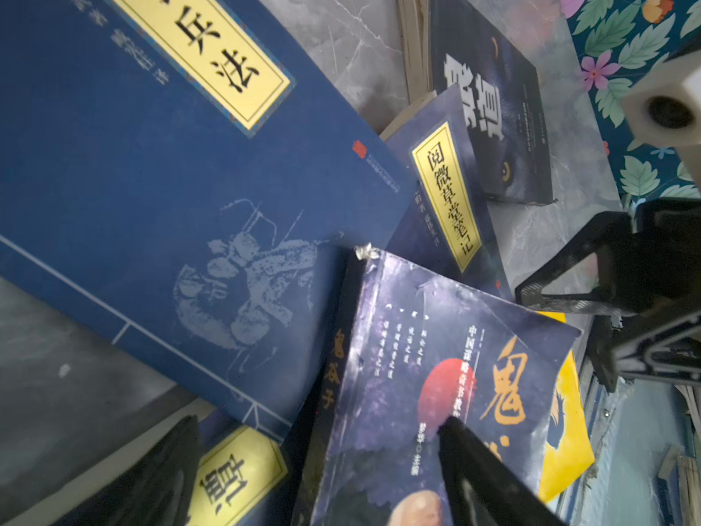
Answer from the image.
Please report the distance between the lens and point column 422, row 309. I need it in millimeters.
I'd say 131 millimeters.

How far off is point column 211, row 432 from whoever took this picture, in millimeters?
Depth: 102 millimeters.

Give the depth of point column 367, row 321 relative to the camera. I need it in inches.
Looks like 4.6 inches.

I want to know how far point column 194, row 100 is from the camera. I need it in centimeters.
Estimated at 10.4 centimeters.

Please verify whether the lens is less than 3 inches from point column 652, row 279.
Nope.

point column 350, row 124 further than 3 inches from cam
Yep.

